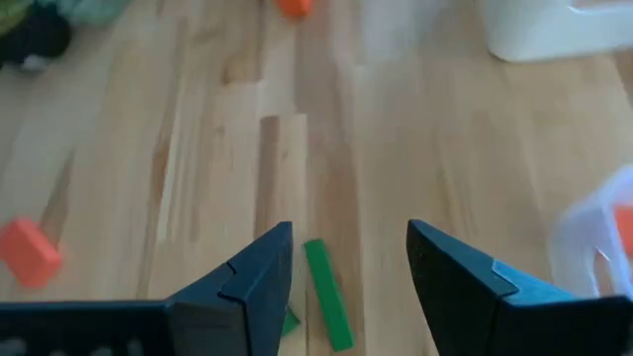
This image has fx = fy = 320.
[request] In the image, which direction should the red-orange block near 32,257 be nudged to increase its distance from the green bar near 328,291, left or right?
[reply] left
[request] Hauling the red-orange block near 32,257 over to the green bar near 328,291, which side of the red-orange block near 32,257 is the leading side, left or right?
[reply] right
